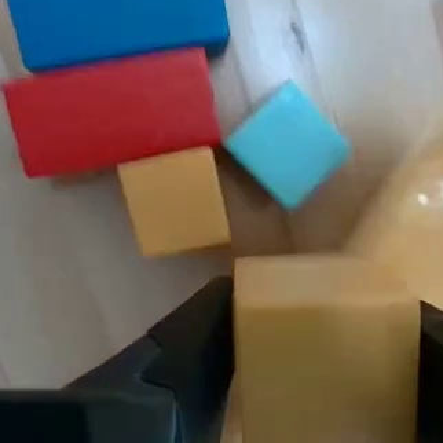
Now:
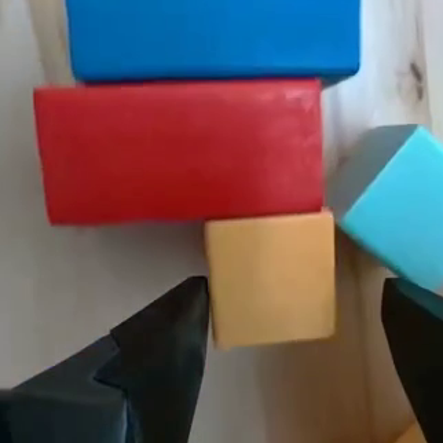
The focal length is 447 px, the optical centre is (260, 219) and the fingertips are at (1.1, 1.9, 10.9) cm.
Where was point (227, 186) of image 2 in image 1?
[145, 134]
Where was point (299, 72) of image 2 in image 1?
[185, 42]
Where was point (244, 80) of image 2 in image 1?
[146, 55]
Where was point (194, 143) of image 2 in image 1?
[116, 106]
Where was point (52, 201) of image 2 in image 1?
[26, 162]
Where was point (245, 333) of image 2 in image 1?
[160, 244]
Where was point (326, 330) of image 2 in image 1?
[222, 238]
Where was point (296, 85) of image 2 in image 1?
[185, 54]
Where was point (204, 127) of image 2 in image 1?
[121, 94]
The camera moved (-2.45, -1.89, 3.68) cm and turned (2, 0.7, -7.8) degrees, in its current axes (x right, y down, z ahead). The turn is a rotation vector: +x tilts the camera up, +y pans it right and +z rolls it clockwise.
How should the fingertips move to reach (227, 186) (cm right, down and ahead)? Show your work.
Match in image 1: (145, 134)
Lens distortion: small
With the camera's turn undone = (145, 134) rotated by (-2, -0.7, 7.8) degrees = (151, 135)
Shift in x = 151 − 227 = -76 px
Pixels from centre = 151 − 260 = -109 px
Depth = (focal length × move right − pixels from centre × move ahead) ÷ shift = (447 × (-2.45) − (-109) × 3.68) ÷ (-76) = (-1095.15 − (-401.12)) ÷ (-76) = -694.03 ÷ (-76) = 9.1 cm
Right of the camera = (x − centre x) × depth ÷ focal length = (227 − 260) × 9.1 ÷ 447 = -0.7 cm
Down from the camera = (y − centre y) × depth ÷ focal length = (186 − 219) × 9.1 ÷ 447 = -0.7 cm
Offset = (right, down, depth) − fingertips = (-0.7, -0.7, 9.1) − (1.1, 1.9, 10.9) = (-1.8, -2.6, -1.8) cm
Between the fingers? no
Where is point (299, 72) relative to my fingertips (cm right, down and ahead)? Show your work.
Match in image 1: (185, 42)
Lens distortion: small
With the camera's turn undone = (185, 42) rotated by (-2, -0.7, 7.8) degrees = (204, 51)
Shift in x = 204 − 299 = -95 px
Pixels from centre = 204 − 260 = -56 px
Depth = (focal length × move right − pixels from centre × move ahead) ÷ shift = (447 × (-2.45) − (-56) × 3.68) ÷ (-95) = (-1095.15 − (-206.08)) ÷ (-95) = -889.07 ÷ (-95) = 9.4 cm
Right of the camera = (x − centre x) × depth ÷ focal length = (299 − 260) × 9.4 ÷ 447 = 0.8 cm
Down from the camera = (y − centre y) × depth ÷ focal length = (72 − 219) × 9.4 ÷ 447 = -3.1 cm
Offset = (right, down, depth) − fingertips = (0.8, -3.1, 9.4) − (1.1, 1.9, 10.9) = (-0.3, -5.0, -1.5) cm
Between the fingers? no
